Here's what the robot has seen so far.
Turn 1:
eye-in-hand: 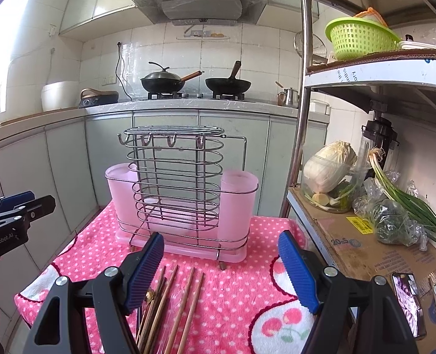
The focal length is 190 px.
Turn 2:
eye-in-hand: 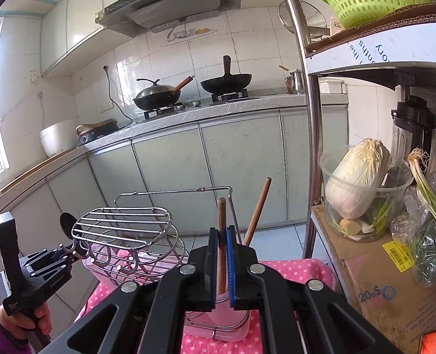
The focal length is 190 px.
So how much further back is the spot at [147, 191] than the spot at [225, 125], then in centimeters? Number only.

19.6

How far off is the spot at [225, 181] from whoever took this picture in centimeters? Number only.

101.0

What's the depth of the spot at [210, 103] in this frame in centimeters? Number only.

102.3

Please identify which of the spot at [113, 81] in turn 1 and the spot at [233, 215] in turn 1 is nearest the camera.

spot at [233, 215] in turn 1

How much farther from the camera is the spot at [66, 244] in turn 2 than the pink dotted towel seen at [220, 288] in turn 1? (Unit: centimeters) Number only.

45.3

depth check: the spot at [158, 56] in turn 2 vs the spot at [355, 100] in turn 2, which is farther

spot at [158, 56] in turn 2

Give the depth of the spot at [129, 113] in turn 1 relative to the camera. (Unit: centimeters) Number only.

99.3

